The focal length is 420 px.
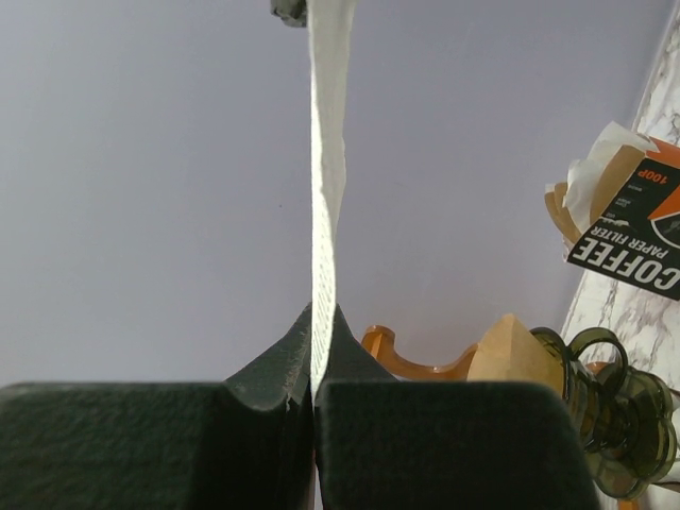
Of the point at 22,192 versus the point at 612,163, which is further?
the point at 22,192

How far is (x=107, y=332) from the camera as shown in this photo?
64.9 cm

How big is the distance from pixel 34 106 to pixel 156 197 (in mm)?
234

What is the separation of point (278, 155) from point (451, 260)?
32.1 cm

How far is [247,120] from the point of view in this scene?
2.125 ft

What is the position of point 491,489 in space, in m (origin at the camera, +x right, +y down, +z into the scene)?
(0.010, 0.016, 0.029)

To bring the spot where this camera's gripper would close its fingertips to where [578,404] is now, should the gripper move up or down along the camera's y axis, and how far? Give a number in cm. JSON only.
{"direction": "down", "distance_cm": 7.5}

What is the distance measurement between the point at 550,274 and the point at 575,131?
0.776ft

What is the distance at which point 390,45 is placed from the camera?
0.665 meters

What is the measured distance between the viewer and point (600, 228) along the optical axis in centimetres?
43.2

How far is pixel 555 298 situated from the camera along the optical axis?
2.221 ft

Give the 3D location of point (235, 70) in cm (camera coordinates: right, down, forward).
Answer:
(-16.9, -29.6, 64.6)

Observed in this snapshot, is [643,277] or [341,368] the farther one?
[643,277]

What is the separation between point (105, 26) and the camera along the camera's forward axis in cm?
64.0

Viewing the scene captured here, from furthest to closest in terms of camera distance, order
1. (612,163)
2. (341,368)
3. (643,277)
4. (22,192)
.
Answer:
1. (22,192)
2. (643,277)
3. (612,163)
4. (341,368)

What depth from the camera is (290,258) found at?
0.654 m

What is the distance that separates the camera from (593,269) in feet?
1.517

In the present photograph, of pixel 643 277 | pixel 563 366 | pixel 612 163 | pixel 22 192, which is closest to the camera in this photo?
pixel 563 366

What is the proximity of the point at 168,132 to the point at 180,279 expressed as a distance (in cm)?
23.1

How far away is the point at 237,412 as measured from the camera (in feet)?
0.135

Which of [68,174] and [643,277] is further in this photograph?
[68,174]

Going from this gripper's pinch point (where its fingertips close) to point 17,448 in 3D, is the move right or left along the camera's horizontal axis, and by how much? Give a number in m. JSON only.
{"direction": "left", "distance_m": 0.018}

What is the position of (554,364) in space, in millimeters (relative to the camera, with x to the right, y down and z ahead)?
(146, 73, 286)

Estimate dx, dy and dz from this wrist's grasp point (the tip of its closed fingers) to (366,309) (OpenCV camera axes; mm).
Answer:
(43, 61, 524)

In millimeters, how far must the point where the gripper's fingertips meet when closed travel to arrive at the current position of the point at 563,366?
211

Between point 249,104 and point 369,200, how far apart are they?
24.0 centimetres

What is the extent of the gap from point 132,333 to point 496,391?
714 millimetres
